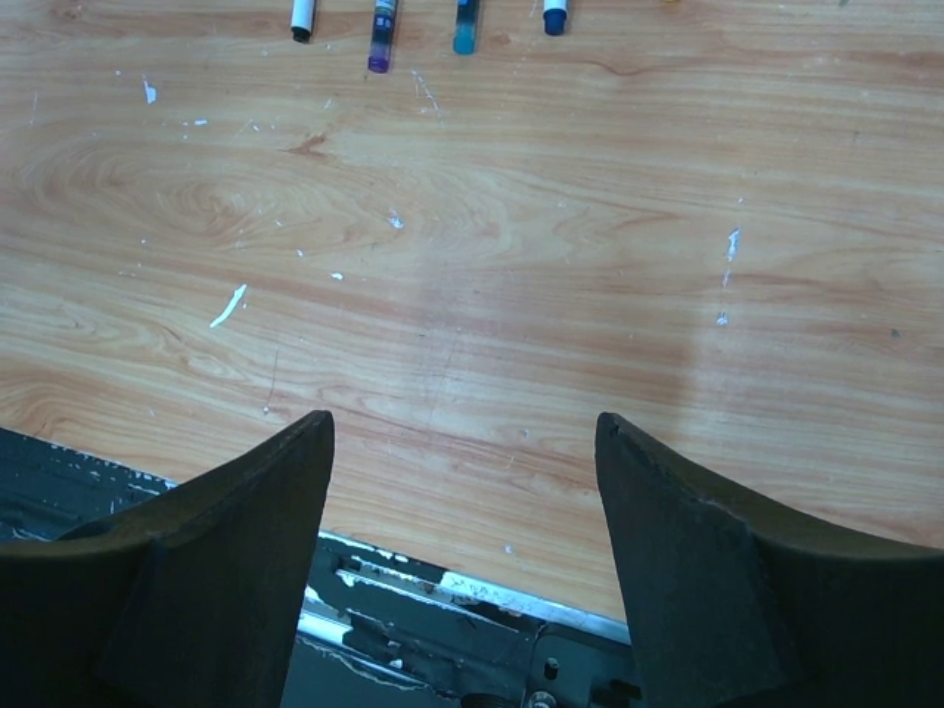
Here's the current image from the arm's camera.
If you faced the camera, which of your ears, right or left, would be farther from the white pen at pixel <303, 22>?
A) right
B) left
B

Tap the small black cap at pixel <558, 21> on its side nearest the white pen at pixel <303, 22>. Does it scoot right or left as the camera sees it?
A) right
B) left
A

